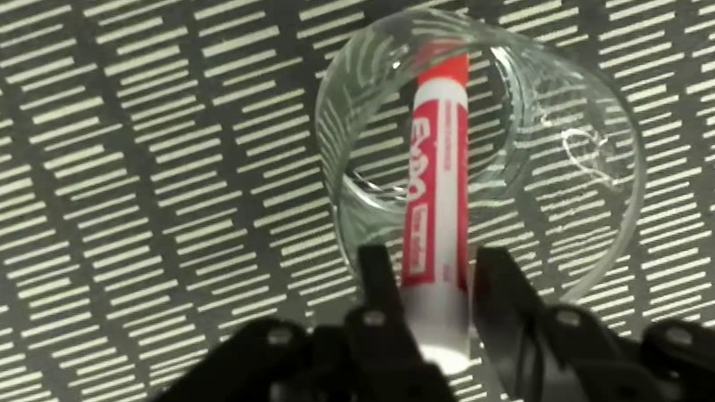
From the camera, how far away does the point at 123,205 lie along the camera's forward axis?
24.1 cm

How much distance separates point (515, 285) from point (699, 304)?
0.617 feet

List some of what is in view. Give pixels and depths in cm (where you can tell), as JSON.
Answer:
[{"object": "marker", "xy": [438, 189], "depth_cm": 18.3}, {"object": "clear glass", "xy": [589, 155]}, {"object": "counter", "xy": [95, 164], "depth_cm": 23.4}]

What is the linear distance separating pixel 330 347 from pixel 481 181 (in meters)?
0.161

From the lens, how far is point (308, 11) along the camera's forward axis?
22.9 centimetres

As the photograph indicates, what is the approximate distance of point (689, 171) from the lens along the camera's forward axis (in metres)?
0.273

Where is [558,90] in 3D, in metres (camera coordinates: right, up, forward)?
(0.075, 0.041, 0.251)

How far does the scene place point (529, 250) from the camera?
27.3 cm

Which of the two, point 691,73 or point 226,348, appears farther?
point 691,73

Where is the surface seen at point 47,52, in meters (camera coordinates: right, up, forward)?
(-0.107, 0.051, 0.220)

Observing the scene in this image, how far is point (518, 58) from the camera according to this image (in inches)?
9.53

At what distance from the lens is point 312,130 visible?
0.243m

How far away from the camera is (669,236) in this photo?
0.928 feet

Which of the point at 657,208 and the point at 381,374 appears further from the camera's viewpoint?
the point at 657,208

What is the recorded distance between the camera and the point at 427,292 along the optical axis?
16.5 centimetres

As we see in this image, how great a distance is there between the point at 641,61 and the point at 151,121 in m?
0.183

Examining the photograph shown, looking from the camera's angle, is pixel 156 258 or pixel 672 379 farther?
pixel 156 258

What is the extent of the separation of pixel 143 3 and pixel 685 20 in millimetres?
195
